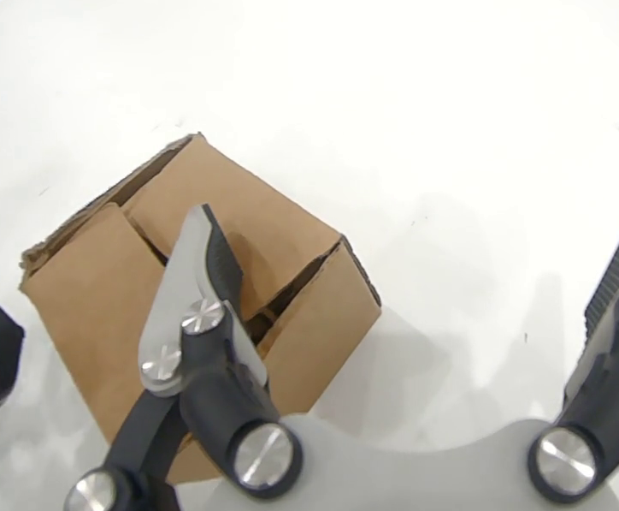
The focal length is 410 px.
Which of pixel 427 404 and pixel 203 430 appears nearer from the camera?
pixel 203 430

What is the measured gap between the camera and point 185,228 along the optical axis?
0.116 meters

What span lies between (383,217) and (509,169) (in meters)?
0.078

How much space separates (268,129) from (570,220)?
0.188 metres

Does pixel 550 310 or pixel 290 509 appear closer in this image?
pixel 290 509

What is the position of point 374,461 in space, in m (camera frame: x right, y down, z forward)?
(0.010, 0.029, 0.062)

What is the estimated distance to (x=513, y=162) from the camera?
21.1cm

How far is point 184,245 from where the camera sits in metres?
0.112

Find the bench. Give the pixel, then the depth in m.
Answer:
(450, 48), 0.256 m

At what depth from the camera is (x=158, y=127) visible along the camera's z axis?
0.941 ft

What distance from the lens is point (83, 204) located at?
27.4 centimetres

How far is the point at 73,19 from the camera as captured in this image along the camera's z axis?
36.8 cm

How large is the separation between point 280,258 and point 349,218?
3.86 inches

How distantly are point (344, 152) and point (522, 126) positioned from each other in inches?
4.34

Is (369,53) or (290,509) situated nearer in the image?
(290,509)

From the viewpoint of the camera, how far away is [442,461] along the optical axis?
60 millimetres

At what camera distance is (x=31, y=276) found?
157 millimetres

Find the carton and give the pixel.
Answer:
[97, 286]

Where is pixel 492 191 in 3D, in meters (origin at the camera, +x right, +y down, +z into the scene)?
(0.103, -0.034, 0.207)
